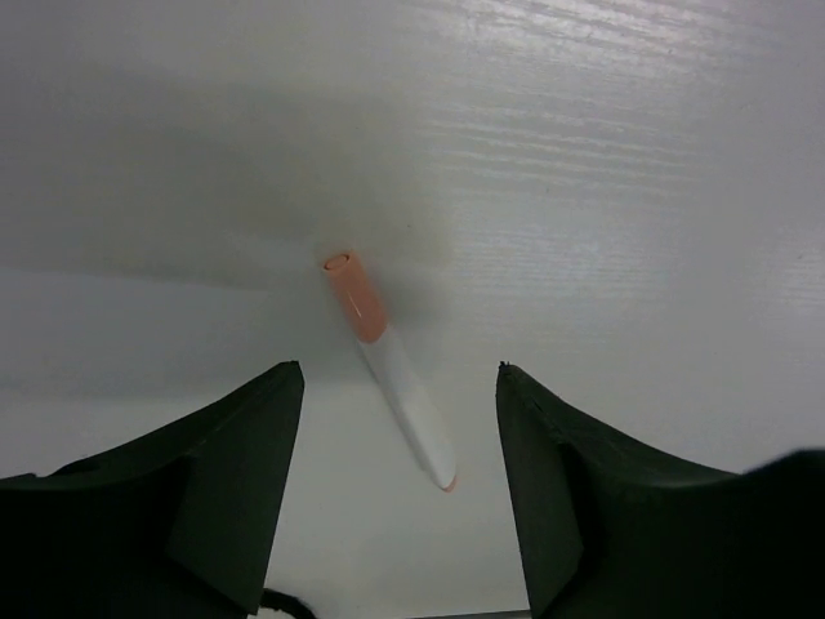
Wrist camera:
**How much left-right adjustment before the fingers are lined up with the thin white pen at (393, 372) (metres)?**
0.002 metres left

**how far forward along the gripper's axis is the thin white pen at (393, 372) relative to the finger tips
(A) 0.013 metres
(B) 0.024 metres
(C) 0.007 metres
(D) 0.044 metres**
B

